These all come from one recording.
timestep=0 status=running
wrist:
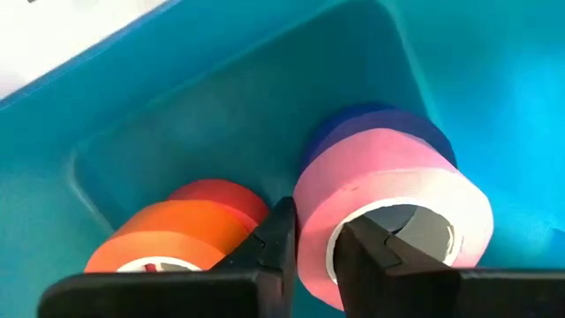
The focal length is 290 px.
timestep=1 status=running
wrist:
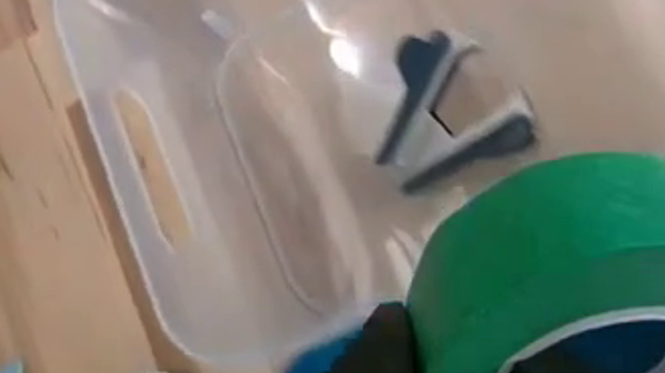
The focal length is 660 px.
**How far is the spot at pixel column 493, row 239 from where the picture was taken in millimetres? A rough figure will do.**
86

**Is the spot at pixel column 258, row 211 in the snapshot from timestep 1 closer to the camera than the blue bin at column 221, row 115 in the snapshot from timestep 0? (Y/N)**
N

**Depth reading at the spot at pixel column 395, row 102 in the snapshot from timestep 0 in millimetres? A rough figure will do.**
129

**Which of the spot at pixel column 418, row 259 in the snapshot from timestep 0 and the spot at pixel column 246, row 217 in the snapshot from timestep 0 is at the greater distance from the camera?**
spot at pixel column 246, row 217 in the snapshot from timestep 0

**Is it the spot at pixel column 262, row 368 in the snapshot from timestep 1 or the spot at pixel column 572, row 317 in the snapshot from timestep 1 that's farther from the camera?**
spot at pixel column 262, row 368 in the snapshot from timestep 1

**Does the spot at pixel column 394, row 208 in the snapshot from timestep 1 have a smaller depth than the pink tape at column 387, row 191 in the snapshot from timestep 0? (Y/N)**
N

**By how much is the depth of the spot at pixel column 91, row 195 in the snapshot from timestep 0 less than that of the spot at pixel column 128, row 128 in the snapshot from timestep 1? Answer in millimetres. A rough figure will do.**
146

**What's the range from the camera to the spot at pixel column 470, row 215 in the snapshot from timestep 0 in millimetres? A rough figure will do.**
81

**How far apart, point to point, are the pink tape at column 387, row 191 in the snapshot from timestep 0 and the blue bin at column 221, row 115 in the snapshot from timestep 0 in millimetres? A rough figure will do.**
83

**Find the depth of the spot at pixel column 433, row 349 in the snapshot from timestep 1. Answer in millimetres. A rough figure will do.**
82

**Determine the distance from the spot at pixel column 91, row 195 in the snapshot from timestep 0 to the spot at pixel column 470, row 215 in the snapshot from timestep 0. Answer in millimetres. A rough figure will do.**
162

